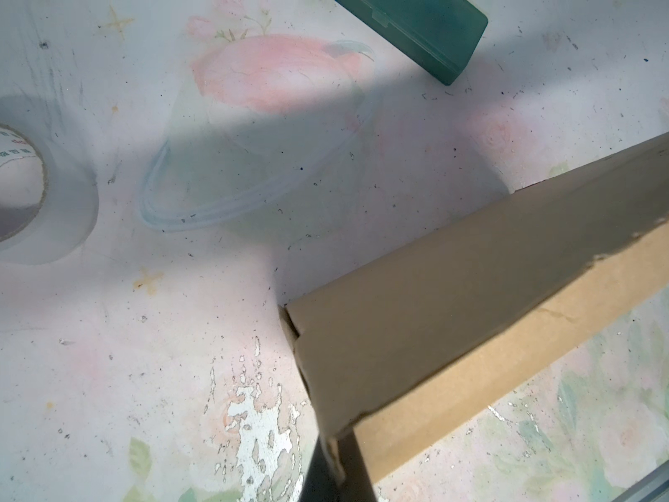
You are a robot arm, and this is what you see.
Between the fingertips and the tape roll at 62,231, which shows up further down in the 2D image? The fingertips.
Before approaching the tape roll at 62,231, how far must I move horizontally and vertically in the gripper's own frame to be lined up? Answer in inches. 7.9 inches left / 0.8 inches up.
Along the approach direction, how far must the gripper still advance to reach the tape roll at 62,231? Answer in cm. 14.4 centimeters.
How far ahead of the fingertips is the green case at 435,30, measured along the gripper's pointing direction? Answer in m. 0.303 meters.
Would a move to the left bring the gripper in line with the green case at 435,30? No.
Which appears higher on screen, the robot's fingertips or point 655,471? The robot's fingertips.
